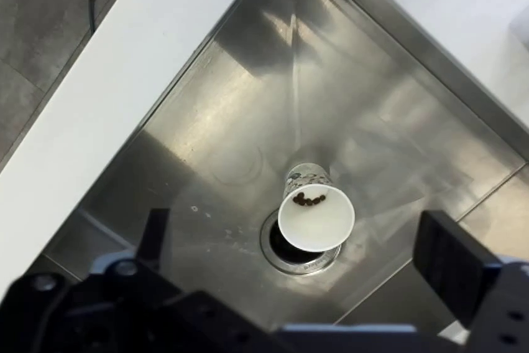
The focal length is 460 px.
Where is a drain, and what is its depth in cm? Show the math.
Location: (298, 262)
Edges: (260, 231), (325, 266)
Apparent size = √((325 − 260)² + (266 − 231)²) = 74 px
Real size ≈ 11.4 cm
Depth = focal length × real size / apparent size = 460 × 11.4 / 74 = 70.9 cm
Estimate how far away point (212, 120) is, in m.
0.632
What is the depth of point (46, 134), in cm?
47.9
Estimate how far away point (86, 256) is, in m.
0.732
